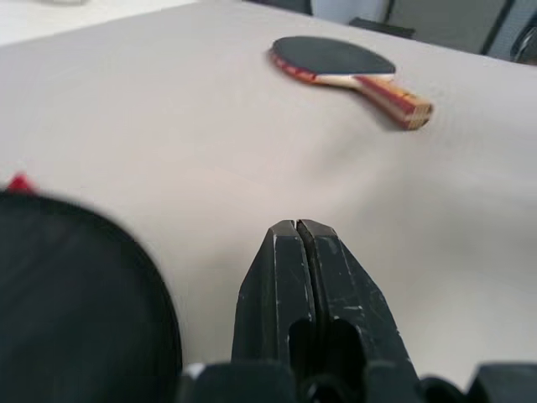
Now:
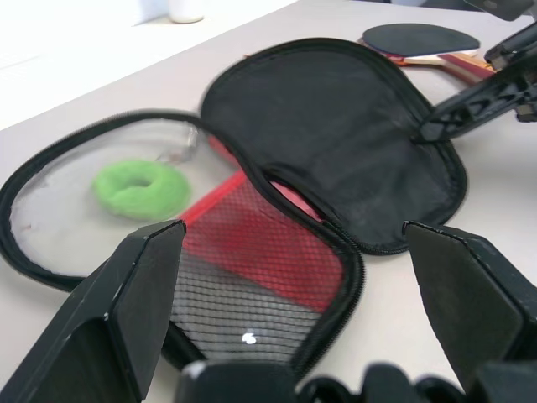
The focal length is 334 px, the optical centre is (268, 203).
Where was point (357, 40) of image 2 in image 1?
[264, 51]
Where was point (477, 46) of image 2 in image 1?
[393, 71]
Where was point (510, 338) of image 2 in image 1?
on the gripper
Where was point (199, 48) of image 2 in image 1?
[64, 36]
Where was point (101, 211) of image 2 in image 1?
out of view
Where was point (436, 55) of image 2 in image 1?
[351, 76]
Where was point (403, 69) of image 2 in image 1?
[314, 90]
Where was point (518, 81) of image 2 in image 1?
moved
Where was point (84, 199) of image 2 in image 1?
out of view
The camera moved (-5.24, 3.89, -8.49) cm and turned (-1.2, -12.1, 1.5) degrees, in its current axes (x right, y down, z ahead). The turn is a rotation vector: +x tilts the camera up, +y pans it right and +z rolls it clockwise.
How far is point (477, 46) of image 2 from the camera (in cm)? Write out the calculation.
In image 1: (393, 71)
Lens distortion: small
Corrected for the turn = (393, 71) rotated by (1.2, 12.1, -1.5) degrees = (479, 43)
Parallax in y = 43 - 46 = -3 px, too small to triangulate
Depth ≈ 41.6 cm
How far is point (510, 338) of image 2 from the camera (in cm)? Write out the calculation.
In image 1: it moves with the camera, so can't triangulate
Depth ≈ 6.0 cm
